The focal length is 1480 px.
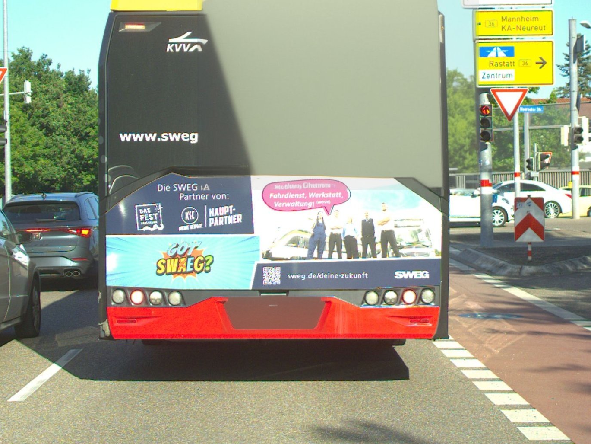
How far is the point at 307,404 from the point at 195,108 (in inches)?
87.1

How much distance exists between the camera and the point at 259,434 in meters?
9.05

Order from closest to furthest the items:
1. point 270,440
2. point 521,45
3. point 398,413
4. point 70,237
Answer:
1. point 270,440
2. point 398,413
3. point 70,237
4. point 521,45

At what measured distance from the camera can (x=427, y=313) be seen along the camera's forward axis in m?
10.6

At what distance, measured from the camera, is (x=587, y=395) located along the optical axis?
1078cm

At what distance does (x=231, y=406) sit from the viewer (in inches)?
404

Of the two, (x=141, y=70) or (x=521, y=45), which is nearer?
(x=141, y=70)

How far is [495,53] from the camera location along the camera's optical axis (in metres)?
32.1

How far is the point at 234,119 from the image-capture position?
34.5 ft

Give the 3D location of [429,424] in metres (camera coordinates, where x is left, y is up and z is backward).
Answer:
(-0.86, -1.29, -9.48)

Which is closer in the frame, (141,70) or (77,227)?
(141,70)

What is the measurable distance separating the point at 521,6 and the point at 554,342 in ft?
61.5

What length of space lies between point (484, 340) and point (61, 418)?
5796 mm

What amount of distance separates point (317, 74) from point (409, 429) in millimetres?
2617

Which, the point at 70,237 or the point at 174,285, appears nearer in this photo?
the point at 174,285

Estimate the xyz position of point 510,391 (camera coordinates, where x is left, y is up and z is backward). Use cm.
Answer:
(-160, -125, -1102)

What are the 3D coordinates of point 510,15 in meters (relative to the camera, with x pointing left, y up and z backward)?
(-4.67, 4.44, -32.04)

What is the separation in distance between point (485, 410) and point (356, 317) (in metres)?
1.16

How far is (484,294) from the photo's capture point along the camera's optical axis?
66.2 ft

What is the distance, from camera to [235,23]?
1048 cm

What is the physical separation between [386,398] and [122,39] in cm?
315

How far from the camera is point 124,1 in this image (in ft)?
34.7

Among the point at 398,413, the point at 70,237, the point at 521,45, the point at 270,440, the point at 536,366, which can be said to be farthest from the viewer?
the point at 521,45
